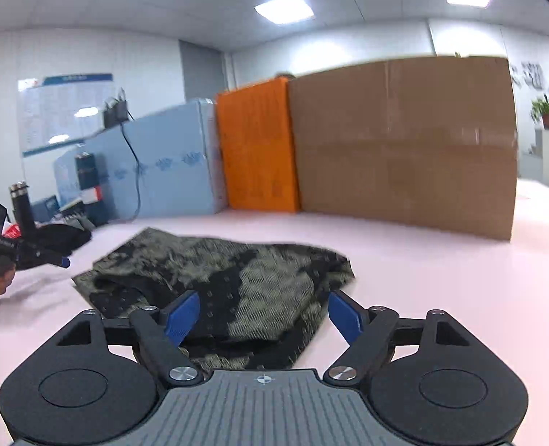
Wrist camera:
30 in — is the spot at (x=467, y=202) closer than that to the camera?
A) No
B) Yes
B) Yes
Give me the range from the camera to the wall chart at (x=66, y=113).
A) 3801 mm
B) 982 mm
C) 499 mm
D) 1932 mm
D) 1932 mm
